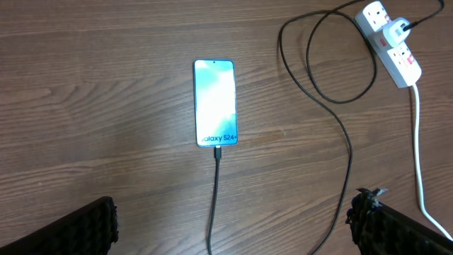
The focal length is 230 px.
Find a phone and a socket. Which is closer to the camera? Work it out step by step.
Phone: at (214, 84), depth ≈ 42.1 cm
Socket: at (397, 57), depth ≈ 51.3 cm
Comparison: 42.1 < 51.3
Closer: phone
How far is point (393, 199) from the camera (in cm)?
52.5
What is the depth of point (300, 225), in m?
0.462
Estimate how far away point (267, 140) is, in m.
0.451
